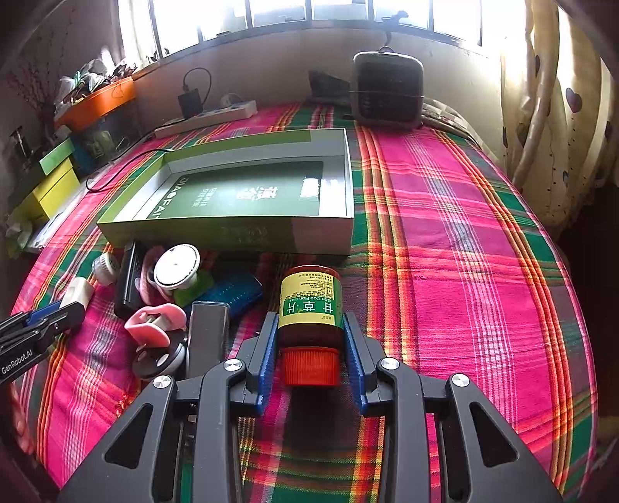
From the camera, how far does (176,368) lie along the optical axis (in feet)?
0.33

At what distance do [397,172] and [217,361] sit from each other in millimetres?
244

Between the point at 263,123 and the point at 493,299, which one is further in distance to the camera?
the point at 263,123

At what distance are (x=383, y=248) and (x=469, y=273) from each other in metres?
0.07

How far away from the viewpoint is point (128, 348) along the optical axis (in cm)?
12.5

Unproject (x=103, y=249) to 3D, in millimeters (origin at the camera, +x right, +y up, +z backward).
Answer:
(-231, 11, -195)

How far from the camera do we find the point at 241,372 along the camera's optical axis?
73mm

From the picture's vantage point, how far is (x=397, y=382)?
0.07m

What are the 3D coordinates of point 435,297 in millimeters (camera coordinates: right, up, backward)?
(82, -25, -137)

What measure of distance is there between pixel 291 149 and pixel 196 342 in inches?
8.67

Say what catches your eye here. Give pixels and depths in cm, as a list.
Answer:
- open green box (217, 232): 15.8 cm
- heater (387, 89): 27.9 cm
- brown medicine bottle (312, 294): 10.5 cm
- blue case (232, 290): 13.5 cm

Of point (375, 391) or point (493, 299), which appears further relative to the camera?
point (493, 299)

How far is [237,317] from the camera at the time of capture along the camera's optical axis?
139 millimetres

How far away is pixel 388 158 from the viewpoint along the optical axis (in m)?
0.26

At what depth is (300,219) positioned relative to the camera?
14.3 cm

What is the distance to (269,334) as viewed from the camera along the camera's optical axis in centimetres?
9.5

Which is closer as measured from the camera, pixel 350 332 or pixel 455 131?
pixel 350 332

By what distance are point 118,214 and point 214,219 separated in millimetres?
152
